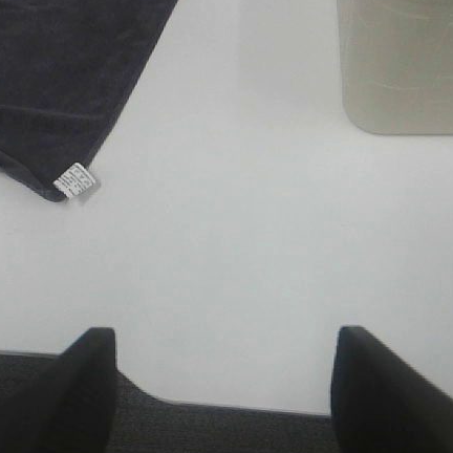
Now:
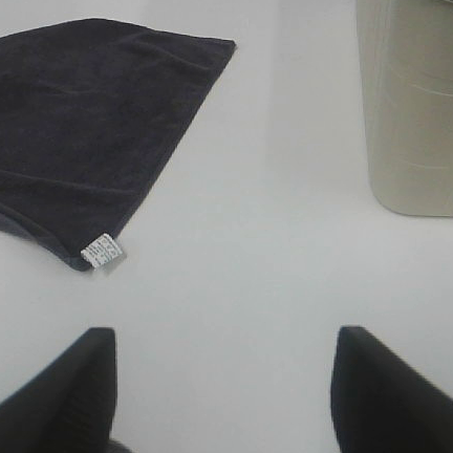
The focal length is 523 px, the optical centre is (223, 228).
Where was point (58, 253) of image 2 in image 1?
[30, 185]
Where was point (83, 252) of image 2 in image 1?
[56, 183]
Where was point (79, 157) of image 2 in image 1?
[43, 81]
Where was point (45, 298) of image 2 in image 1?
[22, 230]
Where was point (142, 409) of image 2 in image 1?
[124, 333]
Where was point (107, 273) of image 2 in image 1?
[82, 202]
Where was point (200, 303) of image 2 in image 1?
[176, 231]
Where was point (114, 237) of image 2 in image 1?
[86, 166]
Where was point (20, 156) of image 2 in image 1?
out of view
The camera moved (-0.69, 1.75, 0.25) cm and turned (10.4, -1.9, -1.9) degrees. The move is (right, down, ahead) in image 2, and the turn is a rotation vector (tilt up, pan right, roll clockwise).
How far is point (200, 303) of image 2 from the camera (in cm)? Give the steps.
In image 1: (176, 231)
Lens distortion: small
Without the rotation = (176, 231) rotated by (-10.4, 1.9, 1.9) degrees = (191, 326)
Disparity in y = 326 - 303 = 23 px
Pixels from centre = 326 - 228 = 98 px
Depth = (focal length * move down - pixels from centre * move ahead) / disparity = (523 * 1.75 - 98 * 0.25) / 23 = (915.25 - 24.5) / 23 = 890.75 / 23 = 38.7 cm
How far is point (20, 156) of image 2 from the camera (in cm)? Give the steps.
In image 1: out of view, so can't triangulate
Depth by eye: about 48.7 cm
